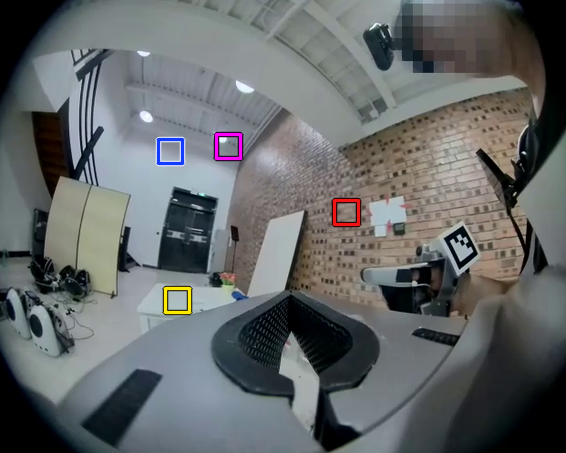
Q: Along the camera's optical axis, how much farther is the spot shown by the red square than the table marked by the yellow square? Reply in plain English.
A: By about 0.52 meters.
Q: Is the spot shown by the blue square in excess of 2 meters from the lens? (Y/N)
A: Y.
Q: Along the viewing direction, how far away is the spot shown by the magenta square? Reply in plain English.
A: About 6.00 meters.
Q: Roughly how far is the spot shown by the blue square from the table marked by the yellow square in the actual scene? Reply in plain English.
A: Around 6.60 meters, point to point.
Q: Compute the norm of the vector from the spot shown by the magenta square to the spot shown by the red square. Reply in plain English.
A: Roughly 6.89 meters.
